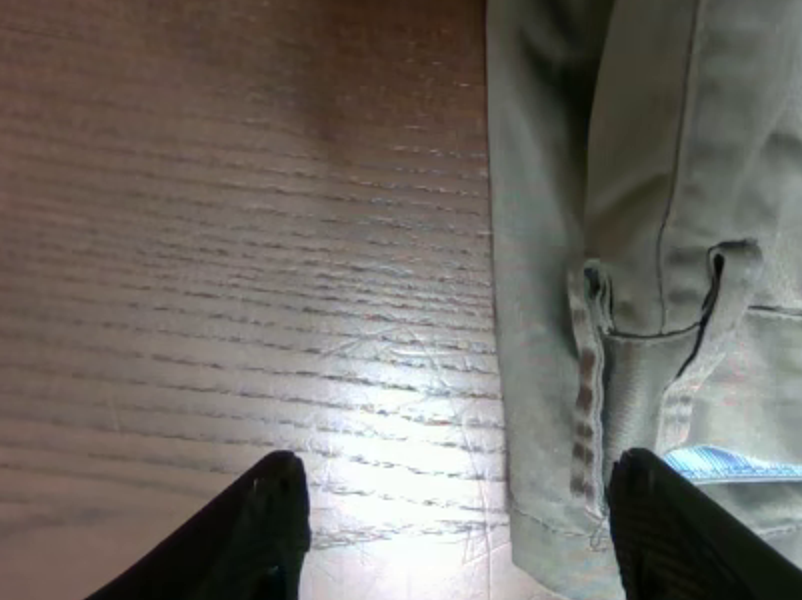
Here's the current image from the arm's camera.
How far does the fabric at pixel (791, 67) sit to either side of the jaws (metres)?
Right 0.069 m.
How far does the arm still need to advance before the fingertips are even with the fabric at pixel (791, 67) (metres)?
0.067 m.
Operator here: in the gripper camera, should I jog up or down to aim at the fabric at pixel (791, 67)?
Up.
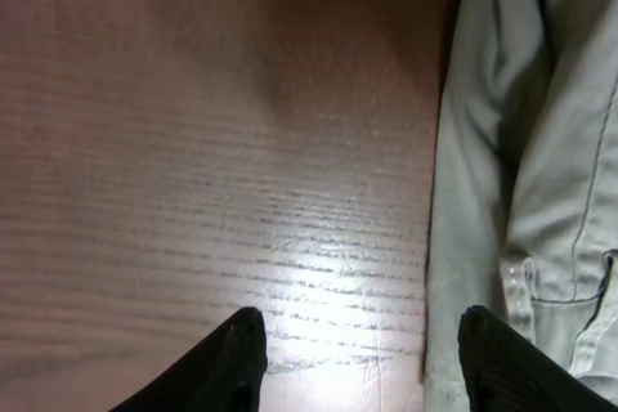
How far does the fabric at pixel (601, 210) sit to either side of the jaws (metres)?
Right 0.088 m.
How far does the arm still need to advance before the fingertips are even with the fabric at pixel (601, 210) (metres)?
0.062 m.
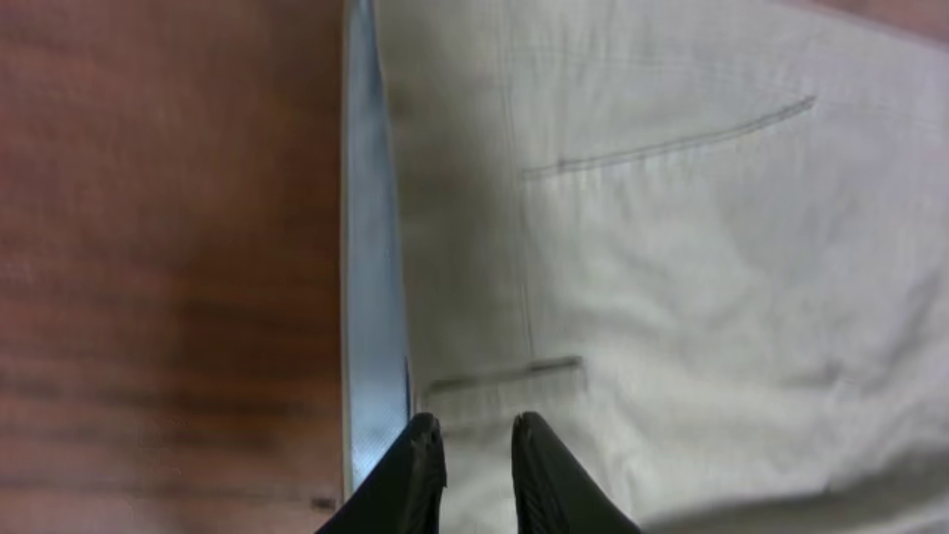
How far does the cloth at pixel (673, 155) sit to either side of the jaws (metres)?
Right 0.072 m.
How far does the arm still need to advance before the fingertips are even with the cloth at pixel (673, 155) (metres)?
0.105 m.
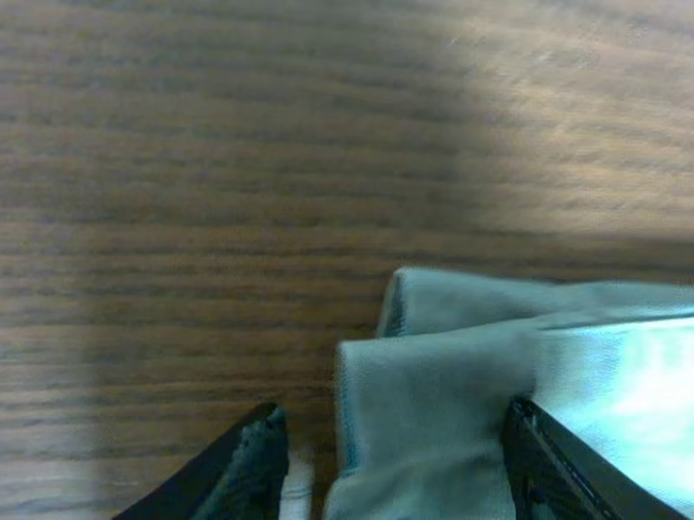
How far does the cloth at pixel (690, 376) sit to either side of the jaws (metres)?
Right 0.072 m.
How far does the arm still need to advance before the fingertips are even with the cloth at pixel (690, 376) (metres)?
0.019 m.
